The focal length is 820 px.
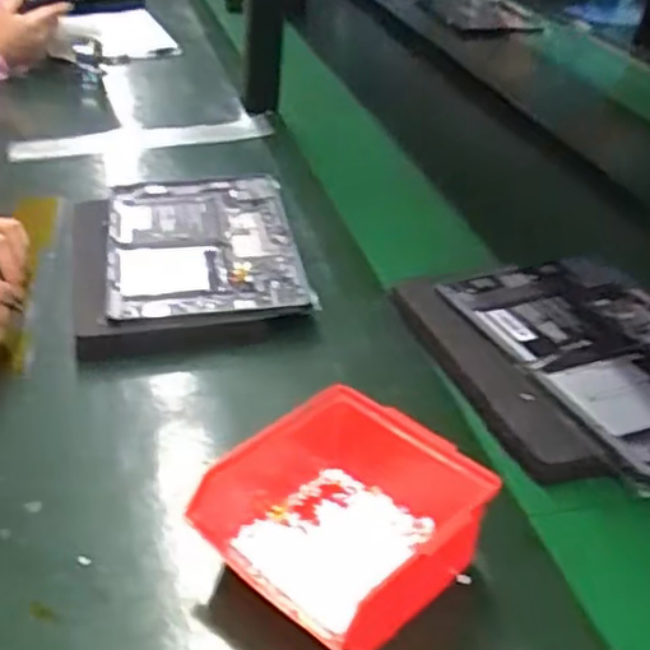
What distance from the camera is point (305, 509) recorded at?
513 millimetres

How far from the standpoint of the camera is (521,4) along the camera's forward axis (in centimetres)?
189.5

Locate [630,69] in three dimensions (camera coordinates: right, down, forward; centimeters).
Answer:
(49.5, -41.7, 143.1)

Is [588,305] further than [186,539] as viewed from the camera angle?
Yes

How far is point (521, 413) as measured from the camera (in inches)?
23.48

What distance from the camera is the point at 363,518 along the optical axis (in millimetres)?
506

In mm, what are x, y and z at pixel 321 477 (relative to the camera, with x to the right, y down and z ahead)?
(-3, 100, 536)

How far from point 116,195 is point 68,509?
1.382 ft

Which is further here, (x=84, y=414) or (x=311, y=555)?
(x=84, y=414)

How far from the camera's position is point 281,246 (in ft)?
2.44

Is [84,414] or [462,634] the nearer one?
[462,634]

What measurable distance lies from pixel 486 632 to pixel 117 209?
54.4cm

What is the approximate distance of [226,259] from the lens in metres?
0.73

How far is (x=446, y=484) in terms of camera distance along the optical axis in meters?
0.52

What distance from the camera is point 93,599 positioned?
452 millimetres

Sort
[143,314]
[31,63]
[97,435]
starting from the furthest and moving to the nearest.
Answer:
1. [31,63]
2. [143,314]
3. [97,435]

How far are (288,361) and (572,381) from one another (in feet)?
0.69

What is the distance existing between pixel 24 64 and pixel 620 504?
1069 mm

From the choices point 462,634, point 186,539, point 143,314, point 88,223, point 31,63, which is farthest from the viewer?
point 31,63

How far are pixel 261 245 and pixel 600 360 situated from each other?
11.80 inches

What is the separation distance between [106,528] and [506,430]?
282 millimetres

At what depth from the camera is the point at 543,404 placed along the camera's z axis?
1.974 feet

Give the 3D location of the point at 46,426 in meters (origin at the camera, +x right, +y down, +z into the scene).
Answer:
(-0.201, 0.073, 0.574)
